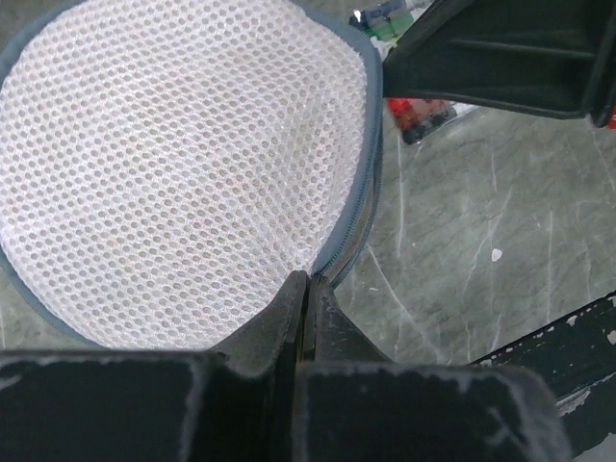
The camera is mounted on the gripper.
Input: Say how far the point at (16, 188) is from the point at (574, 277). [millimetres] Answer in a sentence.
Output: I'd say 374 mm.
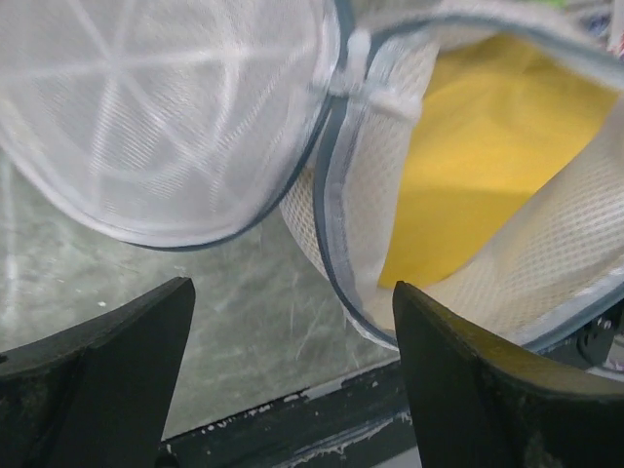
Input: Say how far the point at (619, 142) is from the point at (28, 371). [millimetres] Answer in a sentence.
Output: I'd say 247 mm.
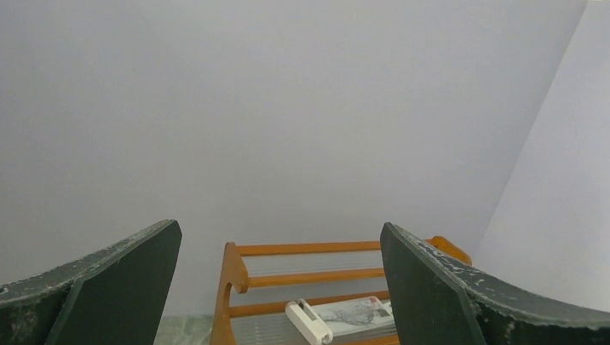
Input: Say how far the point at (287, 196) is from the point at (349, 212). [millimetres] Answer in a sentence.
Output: I'd say 170 mm.
